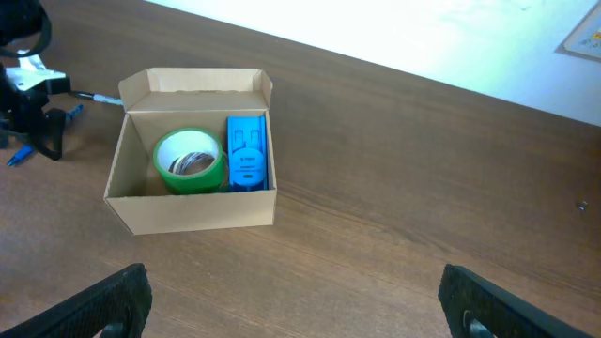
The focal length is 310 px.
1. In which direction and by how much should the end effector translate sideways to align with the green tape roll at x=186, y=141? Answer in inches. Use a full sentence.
The left/right gap between the gripper fingers and the green tape roll at x=186, y=141 measures 6.4 inches left.
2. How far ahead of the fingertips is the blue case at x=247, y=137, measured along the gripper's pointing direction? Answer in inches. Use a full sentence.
The axial distance from the jaws to the blue case at x=247, y=137 is 13.4 inches.
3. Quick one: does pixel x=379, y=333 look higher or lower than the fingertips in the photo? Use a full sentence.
Pixel x=379, y=333 is lower in the photo.
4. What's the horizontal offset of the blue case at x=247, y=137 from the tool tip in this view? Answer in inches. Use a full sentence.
The left/right gap between the gripper fingers and the blue case at x=247, y=137 measures 2.9 inches left.
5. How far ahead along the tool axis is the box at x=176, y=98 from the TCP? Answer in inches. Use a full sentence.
Only counting the approach direction, the box at x=176, y=98 is forward of the fingertip plane by 15.3 inches.
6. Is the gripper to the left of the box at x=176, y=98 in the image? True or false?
False
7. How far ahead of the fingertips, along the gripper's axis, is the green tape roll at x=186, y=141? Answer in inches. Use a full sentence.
Looking down the gripper's axis, the fingertips are behind the green tape roll at x=186, y=141 by 13.5 inches.
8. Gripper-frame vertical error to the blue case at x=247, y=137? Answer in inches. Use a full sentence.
The TCP, moving up or down in the gripper frame to center on the blue case at x=247, y=137, needs to go 2.7 inches down.
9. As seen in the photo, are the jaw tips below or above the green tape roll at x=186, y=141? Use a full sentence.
The jaw tips appear below the green tape roll at x=186, y=141 in the photo.
